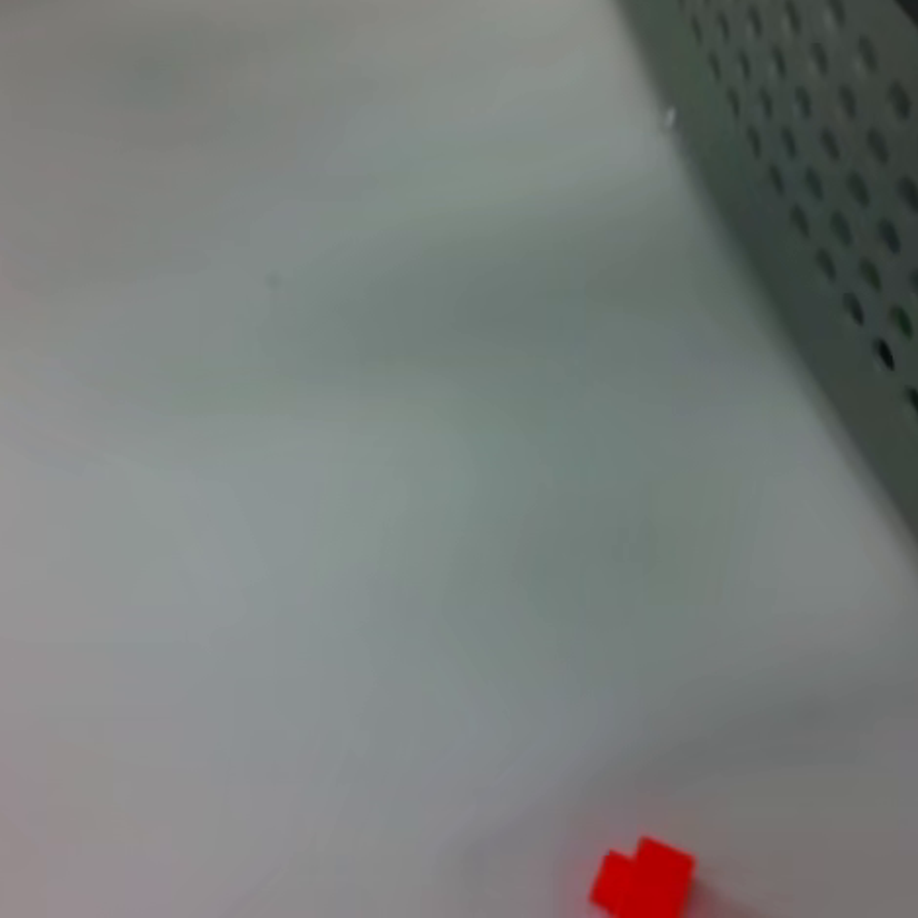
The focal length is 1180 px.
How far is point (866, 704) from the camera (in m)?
0.225
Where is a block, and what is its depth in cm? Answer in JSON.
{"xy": [641, 877], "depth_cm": 20.3}
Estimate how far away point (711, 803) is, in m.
0.218
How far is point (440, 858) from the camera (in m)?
0.216
